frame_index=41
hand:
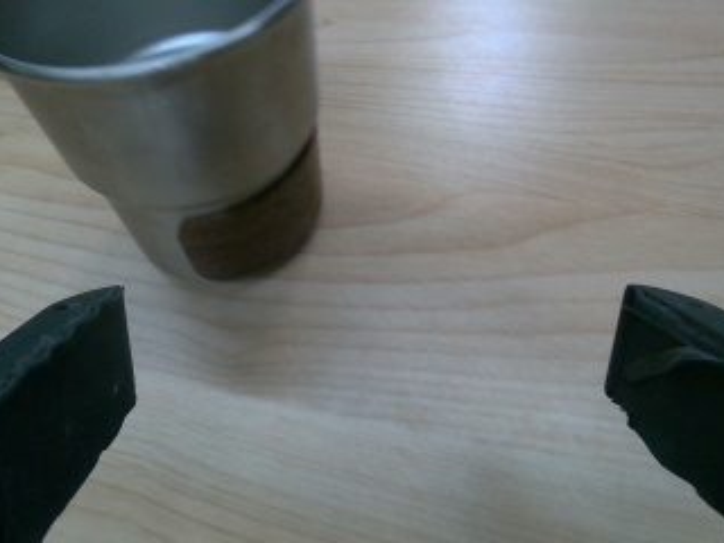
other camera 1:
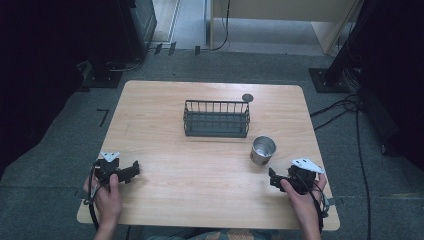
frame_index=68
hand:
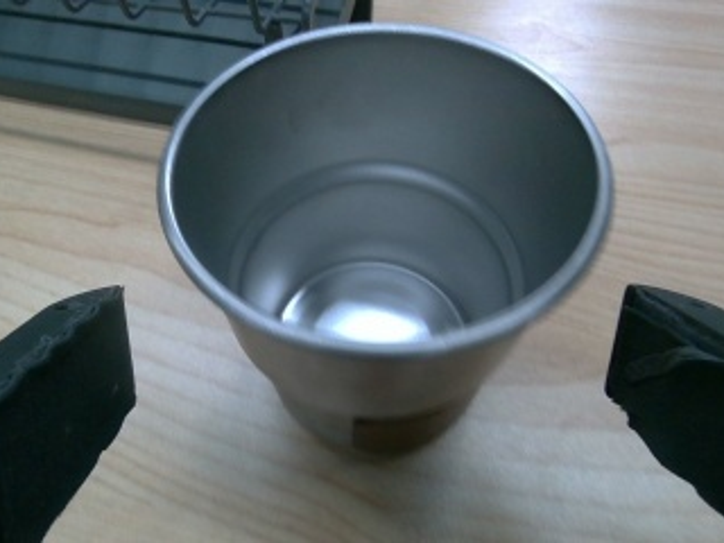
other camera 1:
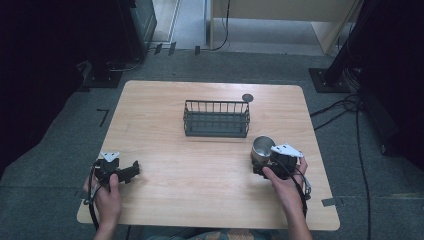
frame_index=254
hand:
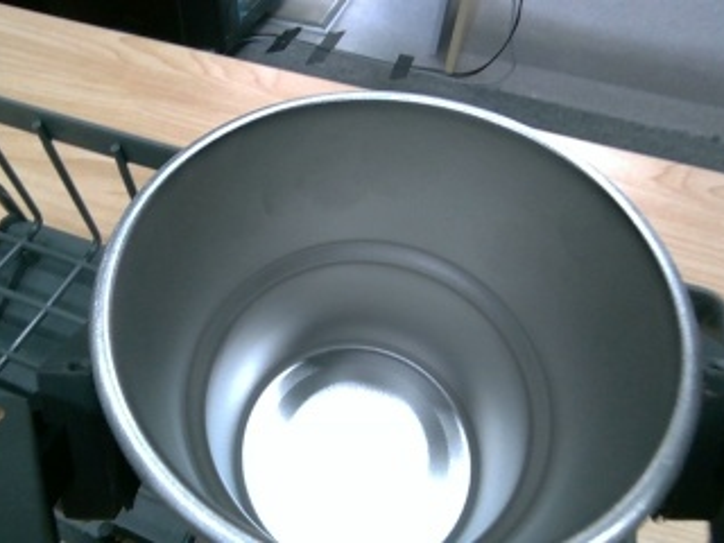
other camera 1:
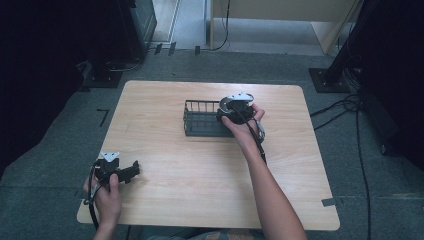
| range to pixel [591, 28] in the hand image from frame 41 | 8.9 in |
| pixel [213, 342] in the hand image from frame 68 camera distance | 6.3 in |
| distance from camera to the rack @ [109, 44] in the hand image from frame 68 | 8.4 in |
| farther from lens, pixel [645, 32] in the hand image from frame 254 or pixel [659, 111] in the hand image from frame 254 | pixel [645, 32] in the hand image from frame 254 |
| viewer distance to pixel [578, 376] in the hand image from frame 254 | 2.9 in |
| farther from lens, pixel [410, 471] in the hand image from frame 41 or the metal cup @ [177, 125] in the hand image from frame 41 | pixel [410, 471] in the hand image from frame 41 |
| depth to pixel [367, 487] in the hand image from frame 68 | 5.3 in |
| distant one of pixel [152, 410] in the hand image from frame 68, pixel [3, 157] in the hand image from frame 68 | pixel [3, 157] in the hand image from frame 68 |
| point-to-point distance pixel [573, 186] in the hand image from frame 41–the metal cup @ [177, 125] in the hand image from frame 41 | 5.4 in |
